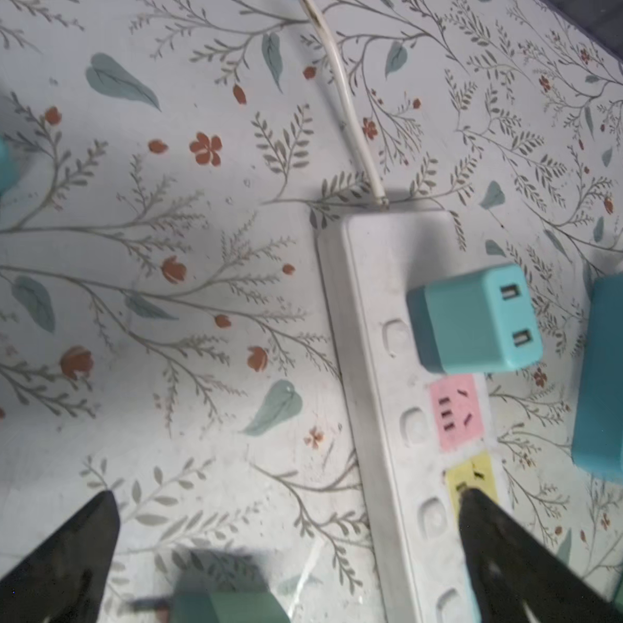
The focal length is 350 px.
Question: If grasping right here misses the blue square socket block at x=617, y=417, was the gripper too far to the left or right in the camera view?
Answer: left

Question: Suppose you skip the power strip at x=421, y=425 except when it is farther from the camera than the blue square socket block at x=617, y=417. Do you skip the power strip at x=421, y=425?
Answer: yes

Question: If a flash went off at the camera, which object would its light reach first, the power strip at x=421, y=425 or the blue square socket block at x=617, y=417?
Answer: the power strip

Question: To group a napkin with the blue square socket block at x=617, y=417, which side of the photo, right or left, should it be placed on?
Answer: right

